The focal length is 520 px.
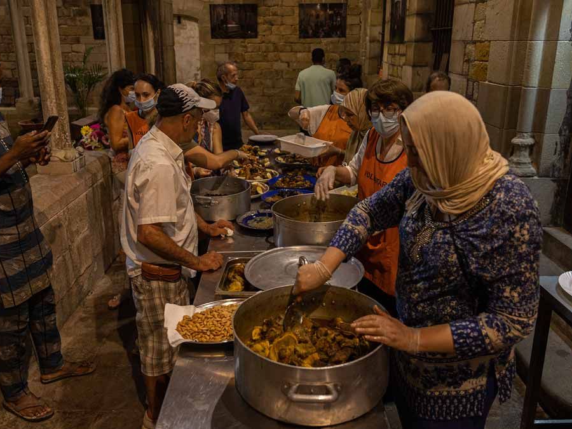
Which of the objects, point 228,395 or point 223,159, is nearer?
point 228,395

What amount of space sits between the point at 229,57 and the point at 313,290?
1336cm

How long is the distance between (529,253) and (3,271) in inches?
106

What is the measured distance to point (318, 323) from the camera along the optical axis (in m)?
1.89

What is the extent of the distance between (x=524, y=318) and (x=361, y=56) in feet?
41.4

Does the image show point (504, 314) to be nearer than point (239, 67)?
Yes

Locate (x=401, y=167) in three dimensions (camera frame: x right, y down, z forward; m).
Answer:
(0.58, -0.23, 2.58)

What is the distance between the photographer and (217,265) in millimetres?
2654

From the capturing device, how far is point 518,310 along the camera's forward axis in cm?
141

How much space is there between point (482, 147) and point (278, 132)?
12.9 m

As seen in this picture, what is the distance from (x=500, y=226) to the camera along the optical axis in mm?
1387

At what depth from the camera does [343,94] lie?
6.15 m

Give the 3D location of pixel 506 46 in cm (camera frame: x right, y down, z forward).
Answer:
(190, -145, 449)

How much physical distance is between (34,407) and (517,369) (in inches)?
124

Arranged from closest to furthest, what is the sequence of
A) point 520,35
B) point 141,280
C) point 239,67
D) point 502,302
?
point 502,302 → point 141,280 → point 520,35 → point 239,67

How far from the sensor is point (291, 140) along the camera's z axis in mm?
4552

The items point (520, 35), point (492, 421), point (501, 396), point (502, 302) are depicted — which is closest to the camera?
point (502, 302)

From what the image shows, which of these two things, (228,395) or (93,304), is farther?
(93,304)

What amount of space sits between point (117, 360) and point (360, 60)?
38.6 feet

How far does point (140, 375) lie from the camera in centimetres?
364

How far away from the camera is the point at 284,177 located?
4.39 m

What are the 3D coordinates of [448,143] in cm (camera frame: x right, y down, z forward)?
(43, -19, 137)

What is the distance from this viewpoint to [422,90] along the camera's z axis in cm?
775
